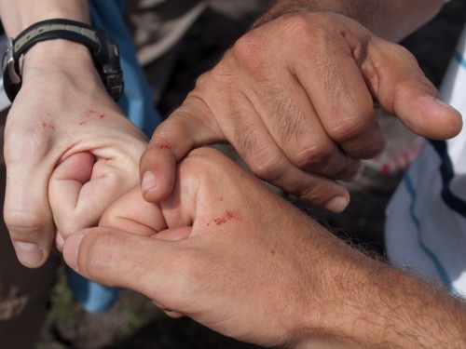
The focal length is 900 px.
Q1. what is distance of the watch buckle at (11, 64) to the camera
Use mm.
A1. ~437 millimeters

